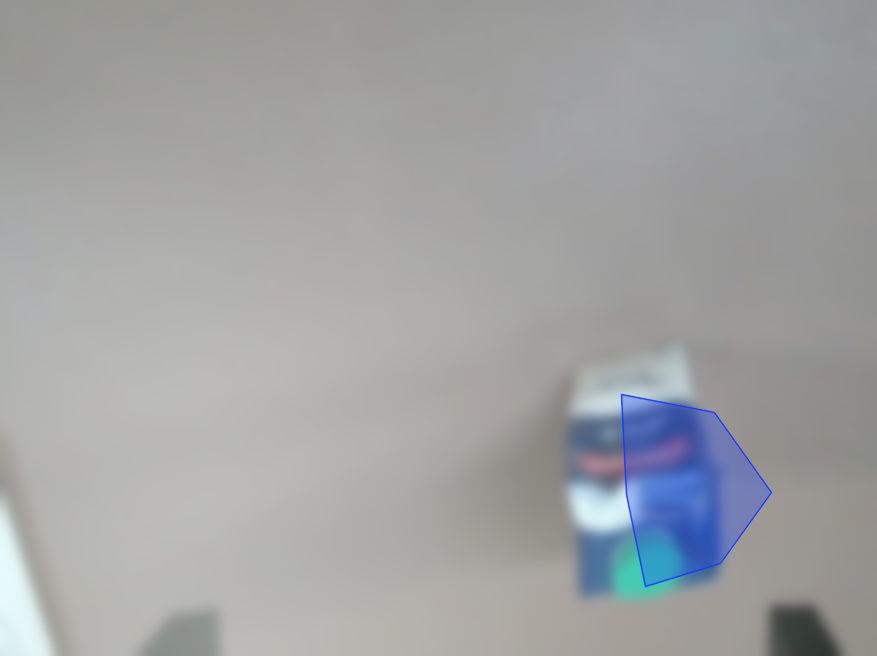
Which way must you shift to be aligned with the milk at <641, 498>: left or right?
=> right
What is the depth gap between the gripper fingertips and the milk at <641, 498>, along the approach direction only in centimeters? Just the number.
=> 26.1
